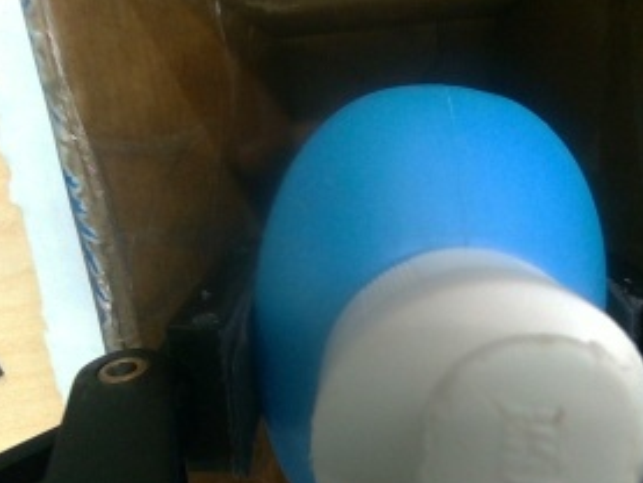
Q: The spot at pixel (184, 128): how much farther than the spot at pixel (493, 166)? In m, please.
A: 0.031m
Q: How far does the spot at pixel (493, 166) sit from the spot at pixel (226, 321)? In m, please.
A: 0.047m
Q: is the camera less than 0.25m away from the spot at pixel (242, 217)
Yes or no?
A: yes
